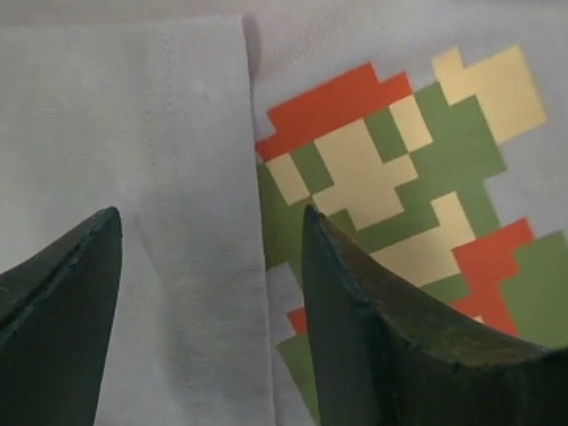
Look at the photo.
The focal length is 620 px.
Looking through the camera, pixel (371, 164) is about 6.3 inches away.
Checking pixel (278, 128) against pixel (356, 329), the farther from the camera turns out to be pixel (278, 128).
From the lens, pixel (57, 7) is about 5.9 inches away.
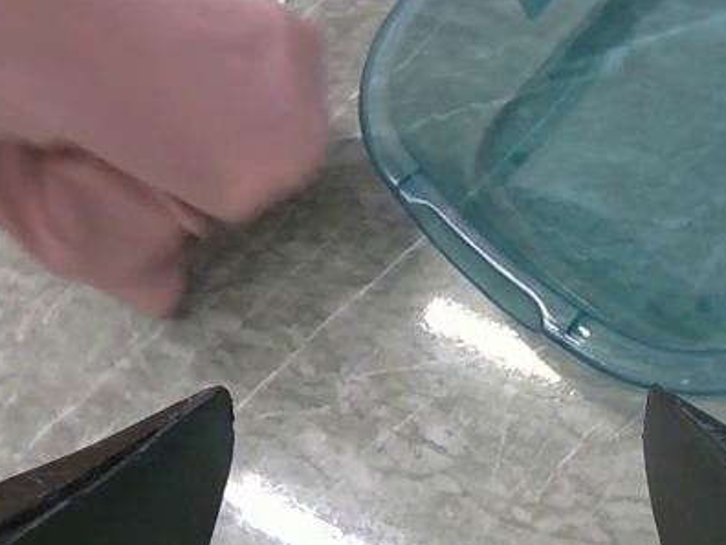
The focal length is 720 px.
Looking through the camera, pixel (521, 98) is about 15.8 inches away.
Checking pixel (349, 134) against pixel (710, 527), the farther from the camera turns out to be pixel (349, 134).
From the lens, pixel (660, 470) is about 5.0 inches away.
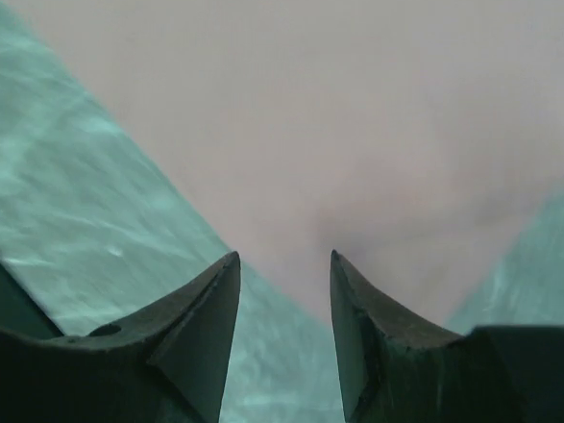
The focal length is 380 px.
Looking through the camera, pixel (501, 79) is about 8.6 inches away.
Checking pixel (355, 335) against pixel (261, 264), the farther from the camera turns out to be pixel (261, 264).
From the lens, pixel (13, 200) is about 10.1 inches away.
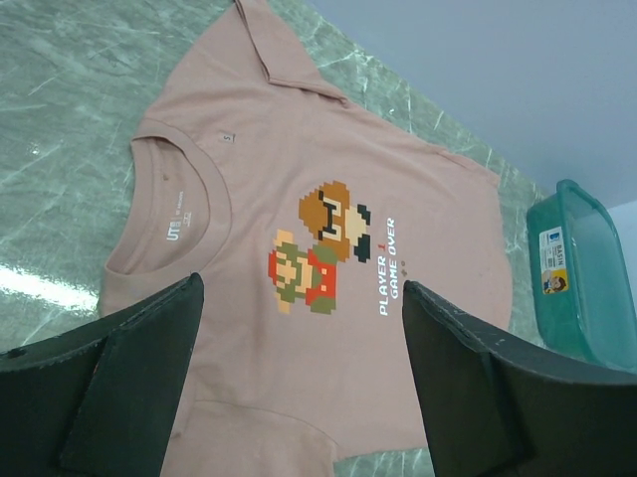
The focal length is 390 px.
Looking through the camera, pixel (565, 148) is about 30.2 inches away.
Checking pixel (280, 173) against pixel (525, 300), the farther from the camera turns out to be pixel (525, 300).
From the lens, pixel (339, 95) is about 22.2 inches away.
